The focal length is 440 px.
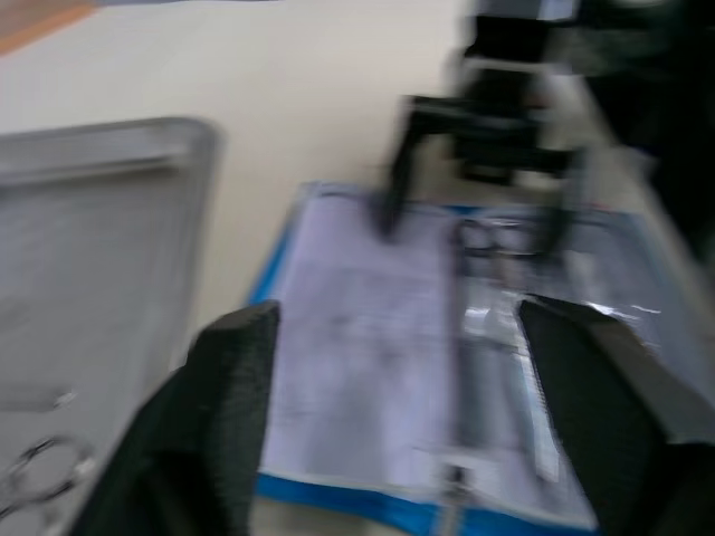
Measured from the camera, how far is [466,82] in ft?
0.777

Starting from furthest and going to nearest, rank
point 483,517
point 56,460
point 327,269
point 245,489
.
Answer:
1. point 327,269
2. point 56,460
3. point 483,517
4. point 245,489

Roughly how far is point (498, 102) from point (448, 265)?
0.312ft

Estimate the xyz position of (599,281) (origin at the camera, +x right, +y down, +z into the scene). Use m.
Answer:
(0.106, 0.007, 0.191)

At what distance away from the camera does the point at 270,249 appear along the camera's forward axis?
217mm

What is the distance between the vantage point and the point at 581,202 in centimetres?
22.2

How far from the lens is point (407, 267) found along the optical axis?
20.5 centimetres

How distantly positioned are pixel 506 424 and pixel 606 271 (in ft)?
0.304

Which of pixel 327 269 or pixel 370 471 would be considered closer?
pixel 370 471

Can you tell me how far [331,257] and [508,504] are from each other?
0.411 ft

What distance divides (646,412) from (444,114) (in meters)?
0.195

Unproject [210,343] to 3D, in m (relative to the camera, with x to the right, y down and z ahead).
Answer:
(-0.024, 0.013, 0.072)

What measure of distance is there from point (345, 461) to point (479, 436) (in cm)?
4.5

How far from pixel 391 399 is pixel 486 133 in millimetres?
146

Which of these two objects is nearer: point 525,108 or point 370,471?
point 370,471

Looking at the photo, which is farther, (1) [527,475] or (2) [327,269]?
(2) [327,269]

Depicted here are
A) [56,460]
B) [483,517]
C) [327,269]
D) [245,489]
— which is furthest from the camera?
[327,269]

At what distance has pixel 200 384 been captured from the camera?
63 mm

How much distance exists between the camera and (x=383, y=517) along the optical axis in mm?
129

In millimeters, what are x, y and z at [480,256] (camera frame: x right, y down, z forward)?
(59, -5, 208)

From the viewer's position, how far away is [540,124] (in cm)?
22.4

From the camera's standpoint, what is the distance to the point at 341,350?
0.563 ft

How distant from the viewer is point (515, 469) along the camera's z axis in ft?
0.443
